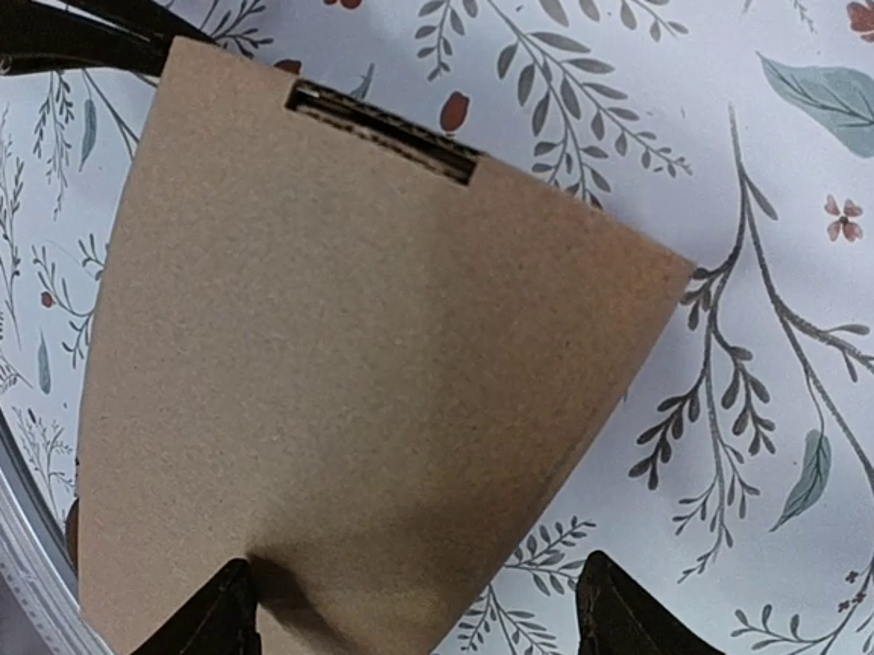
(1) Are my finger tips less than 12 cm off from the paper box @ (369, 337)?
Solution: yes
